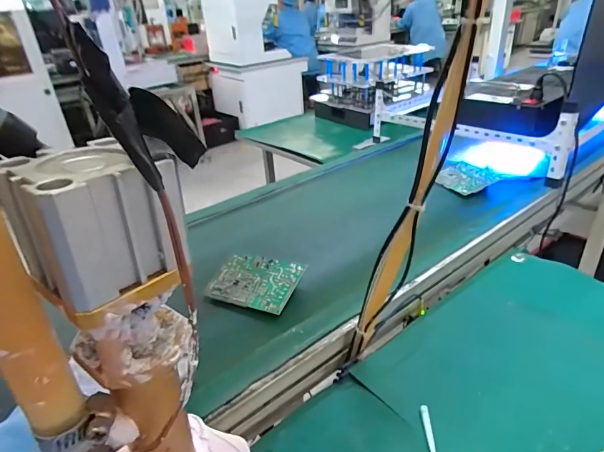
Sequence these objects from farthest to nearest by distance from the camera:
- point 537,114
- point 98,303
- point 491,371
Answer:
point 537,114 → point 491,371 → point 98,303

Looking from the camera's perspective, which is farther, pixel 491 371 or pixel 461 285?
pixel 461 285

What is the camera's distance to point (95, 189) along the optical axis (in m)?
0.10

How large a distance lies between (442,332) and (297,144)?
110.1 cm

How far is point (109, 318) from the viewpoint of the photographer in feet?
0.39

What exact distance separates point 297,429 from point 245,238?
0.38 m

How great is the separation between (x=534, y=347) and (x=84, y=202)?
1.978 feet

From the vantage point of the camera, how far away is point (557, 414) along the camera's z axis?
453mm

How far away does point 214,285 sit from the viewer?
2.042ft

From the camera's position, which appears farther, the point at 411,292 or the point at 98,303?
the point at 411,292

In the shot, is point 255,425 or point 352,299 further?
point 352,299

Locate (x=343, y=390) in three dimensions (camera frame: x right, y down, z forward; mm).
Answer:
(53, 207, 503)

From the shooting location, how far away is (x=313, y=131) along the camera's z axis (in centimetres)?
159.7

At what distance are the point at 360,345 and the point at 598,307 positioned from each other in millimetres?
346

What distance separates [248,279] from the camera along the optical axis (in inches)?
24.38

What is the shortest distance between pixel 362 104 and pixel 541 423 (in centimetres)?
123.8

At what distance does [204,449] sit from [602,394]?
0.49 meters

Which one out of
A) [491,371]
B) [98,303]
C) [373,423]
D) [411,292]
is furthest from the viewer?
[411,292]

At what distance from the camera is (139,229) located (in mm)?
120

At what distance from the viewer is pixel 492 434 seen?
0.44 m

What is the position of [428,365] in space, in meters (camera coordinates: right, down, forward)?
(0.167, 0.185, 0.528)

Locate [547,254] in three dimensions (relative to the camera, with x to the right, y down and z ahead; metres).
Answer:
(1.024, 0.118, 1.665)

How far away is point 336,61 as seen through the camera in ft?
5.11
